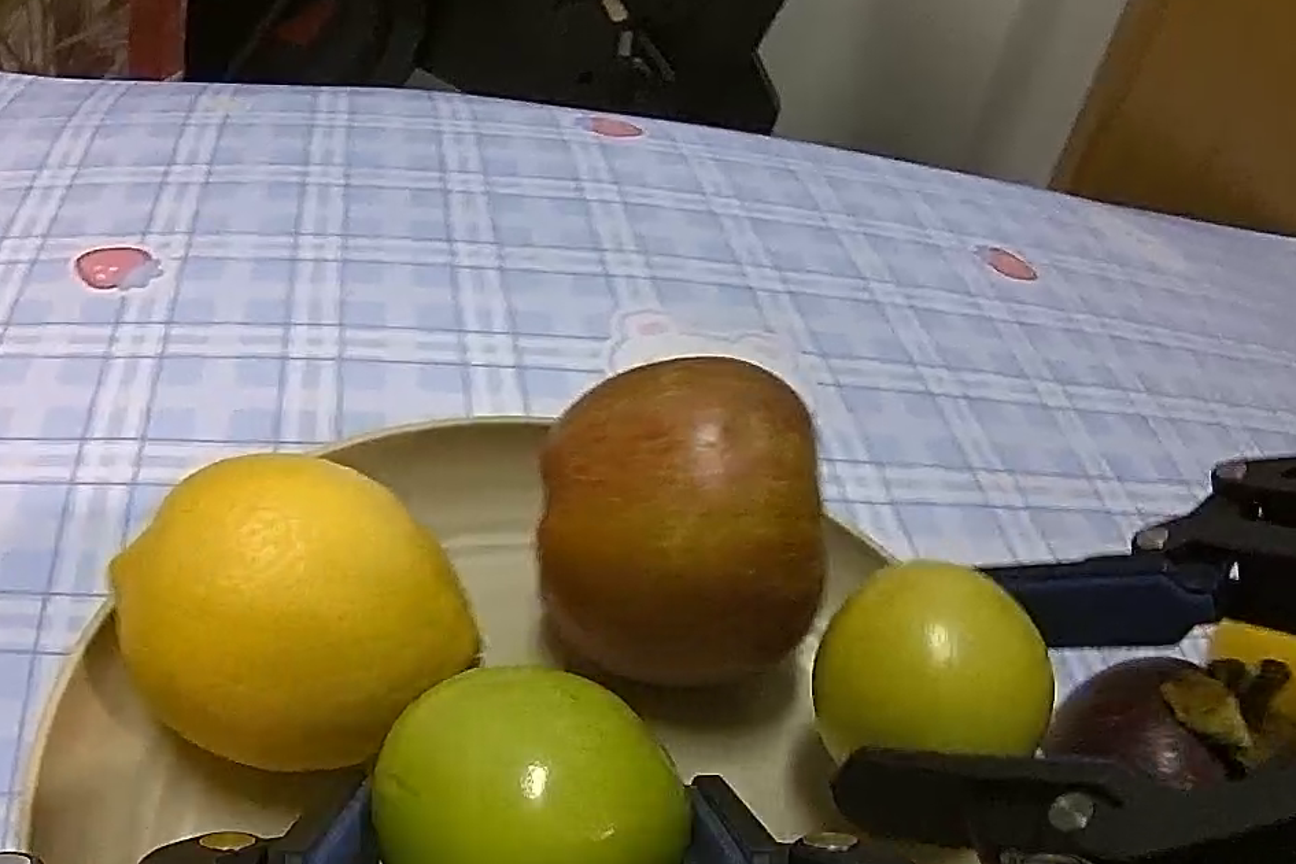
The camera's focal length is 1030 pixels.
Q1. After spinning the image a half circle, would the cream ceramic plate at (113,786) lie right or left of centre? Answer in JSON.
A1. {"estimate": "right"}

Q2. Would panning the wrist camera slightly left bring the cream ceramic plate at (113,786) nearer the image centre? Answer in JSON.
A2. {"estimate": "yes"}

